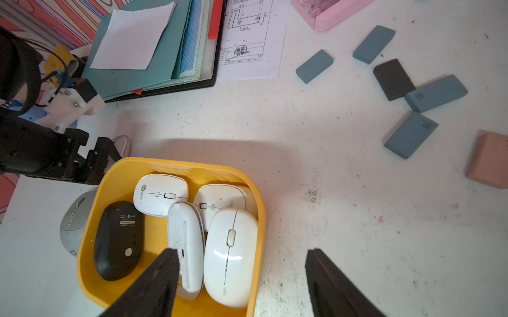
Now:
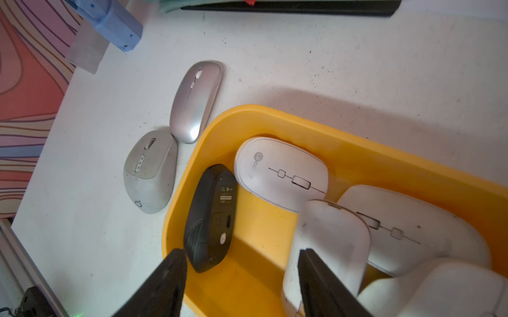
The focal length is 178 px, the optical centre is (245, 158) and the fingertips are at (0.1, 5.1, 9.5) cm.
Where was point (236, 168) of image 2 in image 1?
[134, 200]
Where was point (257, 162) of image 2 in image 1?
[143, 192]
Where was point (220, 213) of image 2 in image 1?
[121, 233]
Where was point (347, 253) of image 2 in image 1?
[185, 227]
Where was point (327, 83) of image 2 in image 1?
[188, 130]
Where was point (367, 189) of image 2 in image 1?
[205, 187]
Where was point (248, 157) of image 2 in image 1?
[138, 190]
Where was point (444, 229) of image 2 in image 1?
[231, 195]
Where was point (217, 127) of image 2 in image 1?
[111, 176]
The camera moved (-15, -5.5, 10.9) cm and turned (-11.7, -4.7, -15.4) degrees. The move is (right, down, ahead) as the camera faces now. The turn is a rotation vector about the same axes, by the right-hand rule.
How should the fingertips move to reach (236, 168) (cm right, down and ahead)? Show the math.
Match in image 1: (134, 200)
Lens distortion: small
With the camera's turn undone = (134, 200) rotated by (11.7, 4.7, 15.4) degrees = (152, 135)
Parallax in x = 152 - 236 = -84 px
Pixels from centre = 152 - 245 = -93 px
Depth = (focal length * move right - pixels from centre * move ahead) / parallax = (178 * (-15) - (-93) * 10.9) / (-84) = (-2670 - (-1013.7)) / (-84) = -1656.3 / (-84) = 19.7 cm
Right of the camera = (x - centre x) * depth / focal length = (236 - 245) * 19.7 / 178 = -1.0 cm
Down from the camera = (y - centre y) * depth / focal length = (168 - 158) * 19.7 / 178 = 1.1 cm
From the fingertips = (right, down, depth) - fingertips = (-1.0, 1.1, 19.7) - (0.1, 5.1, 9.5) = (-1.1, -4.0, 10.2) cm
Between the fingers? no
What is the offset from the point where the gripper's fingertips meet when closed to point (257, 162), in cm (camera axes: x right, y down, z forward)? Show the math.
Match in image 1: (143, 192)
Lens distortion: small
With the camera's turn undone = (143, 192) rotated by (11.7, 4.7, 15.4) degrees = (161, 130)
Parallax in x = 161 - 257 = -96 px
Pixels from centre = 161 - 245 = -84 px
Depth = (focal length * move right - pixels from centre * move ahead) / parallax = (178 * (-15) - (-84) * 10.9) / (-96) = (-2670 - (-915.6)) / (-96) = -1754.4 / (-96) = 18.3 cm
Right of the camera = (x - centre x) * depth / focal length = (257 - 245) * 18.3 / 178 = 1.2 cm
Down from the camera = (y - centre y) * depth / focal length = (162 - 158) * 18.3 / 178 = 0.4 cm
From the fingertips = (right, down, depth) - fingertips = (1.2, 0.4, 18.3) - (0.1, 5.1, 9.5) = (1.1, -4.7, 8.8) cm
Between the fingers? no
